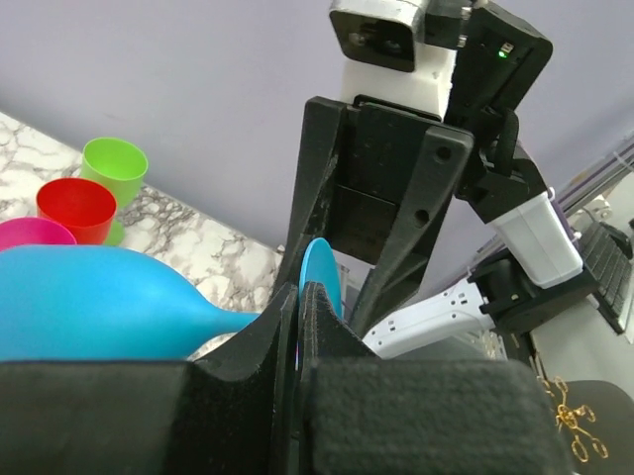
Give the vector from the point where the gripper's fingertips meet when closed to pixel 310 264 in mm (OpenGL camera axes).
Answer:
(3, 9, -14)

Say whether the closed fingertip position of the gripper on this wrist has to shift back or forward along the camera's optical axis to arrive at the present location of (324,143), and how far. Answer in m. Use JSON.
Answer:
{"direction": "forward", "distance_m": 0.056}

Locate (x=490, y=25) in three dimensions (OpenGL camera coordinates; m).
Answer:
(0.098, 0.125, -0.221)

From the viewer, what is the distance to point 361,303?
19.3 centimetres

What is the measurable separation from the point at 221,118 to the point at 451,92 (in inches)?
20.69

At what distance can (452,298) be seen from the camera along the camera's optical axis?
52.0 centimetres

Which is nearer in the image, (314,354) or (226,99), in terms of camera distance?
(314,354)

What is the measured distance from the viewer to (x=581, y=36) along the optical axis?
0.530 meters

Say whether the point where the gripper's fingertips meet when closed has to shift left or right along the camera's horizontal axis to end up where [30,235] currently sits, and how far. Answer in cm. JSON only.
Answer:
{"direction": "left", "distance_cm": 31.8}

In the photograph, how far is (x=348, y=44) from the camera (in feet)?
0.619

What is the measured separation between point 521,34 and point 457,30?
0.082 metres

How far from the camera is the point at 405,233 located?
0.196m

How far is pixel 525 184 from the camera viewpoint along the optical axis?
0.963 ft

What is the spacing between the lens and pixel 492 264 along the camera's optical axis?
497 millimetres

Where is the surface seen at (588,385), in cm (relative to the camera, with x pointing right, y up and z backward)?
(81.9, -43.6, -117.2)

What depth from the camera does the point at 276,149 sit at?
2.340ft

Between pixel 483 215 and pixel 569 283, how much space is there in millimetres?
199

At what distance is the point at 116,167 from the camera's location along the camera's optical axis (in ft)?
1.827

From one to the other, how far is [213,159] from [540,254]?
1.903 feet

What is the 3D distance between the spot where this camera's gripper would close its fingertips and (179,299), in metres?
0.068

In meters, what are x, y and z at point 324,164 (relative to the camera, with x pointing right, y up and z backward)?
(0.002, 0.041, -0.206)

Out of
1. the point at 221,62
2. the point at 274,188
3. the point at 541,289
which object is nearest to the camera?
the point at 541,289

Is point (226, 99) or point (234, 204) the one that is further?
point (234, 204)

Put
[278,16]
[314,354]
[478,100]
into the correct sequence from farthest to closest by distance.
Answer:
[278,16] → [478,100] → [314,354]

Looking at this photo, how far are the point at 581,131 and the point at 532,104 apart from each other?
98 millimetres

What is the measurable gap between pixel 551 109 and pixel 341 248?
1.744 ft

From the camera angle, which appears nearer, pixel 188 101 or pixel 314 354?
pixel 314 354
